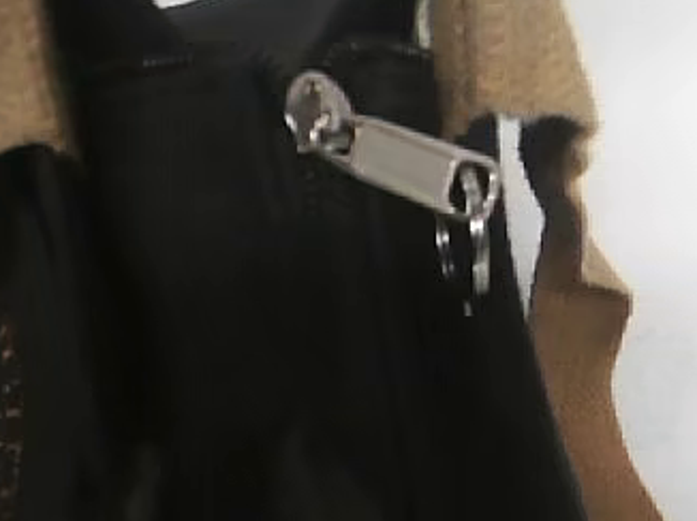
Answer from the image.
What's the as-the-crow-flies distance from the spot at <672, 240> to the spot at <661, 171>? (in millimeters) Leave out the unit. 22
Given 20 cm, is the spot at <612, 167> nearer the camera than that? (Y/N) N
